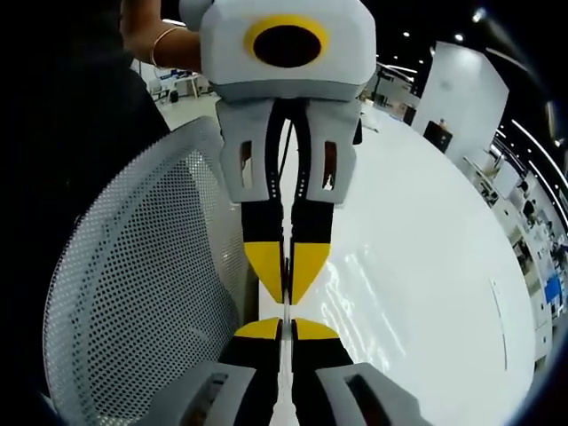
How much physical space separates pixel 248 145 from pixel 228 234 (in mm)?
158

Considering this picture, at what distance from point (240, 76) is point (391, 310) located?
0.937ft

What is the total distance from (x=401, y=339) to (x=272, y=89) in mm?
290

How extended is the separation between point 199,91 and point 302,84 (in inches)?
227.15

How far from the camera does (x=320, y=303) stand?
0.210 m

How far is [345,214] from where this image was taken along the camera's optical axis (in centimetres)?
31.4

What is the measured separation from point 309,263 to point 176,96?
5950 mm

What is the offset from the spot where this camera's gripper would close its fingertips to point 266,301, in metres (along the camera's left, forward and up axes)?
(0.032, 0.076, -0.028)

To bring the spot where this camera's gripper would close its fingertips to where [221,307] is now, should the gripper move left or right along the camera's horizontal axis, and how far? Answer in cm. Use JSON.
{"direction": "left", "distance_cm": 8.1}

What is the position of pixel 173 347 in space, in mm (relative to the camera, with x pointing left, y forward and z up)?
(94, 114, -100)

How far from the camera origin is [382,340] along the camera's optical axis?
18.2 centimetres

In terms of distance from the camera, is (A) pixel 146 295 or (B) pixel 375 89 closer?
(A) pixel 146 295

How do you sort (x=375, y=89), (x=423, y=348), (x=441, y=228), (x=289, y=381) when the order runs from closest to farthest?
(x=289, y=381), (x=423, y=348), (x=441, y=228), (x=375, y=89)

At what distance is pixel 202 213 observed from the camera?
199 mm

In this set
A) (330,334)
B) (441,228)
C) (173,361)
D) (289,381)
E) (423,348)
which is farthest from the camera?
(441,228)

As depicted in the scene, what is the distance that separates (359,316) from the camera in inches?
7.97

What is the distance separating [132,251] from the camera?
11.2 centimetres

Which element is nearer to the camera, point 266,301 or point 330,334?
point 330,334

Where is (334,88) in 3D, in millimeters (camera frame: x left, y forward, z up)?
(-23, 67, 65)

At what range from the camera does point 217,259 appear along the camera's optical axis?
0.206m

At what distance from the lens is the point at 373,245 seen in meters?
0.277

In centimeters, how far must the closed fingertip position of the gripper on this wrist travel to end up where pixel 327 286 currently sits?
10.8

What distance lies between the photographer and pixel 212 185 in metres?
0.221

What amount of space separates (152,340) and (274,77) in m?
0.185

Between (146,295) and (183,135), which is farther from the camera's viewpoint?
(183,135)

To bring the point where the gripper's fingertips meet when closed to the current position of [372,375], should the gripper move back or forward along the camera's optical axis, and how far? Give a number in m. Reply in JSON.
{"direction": "back", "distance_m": 0.082}

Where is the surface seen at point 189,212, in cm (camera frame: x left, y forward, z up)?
(10.1, 18.0, 1.8)
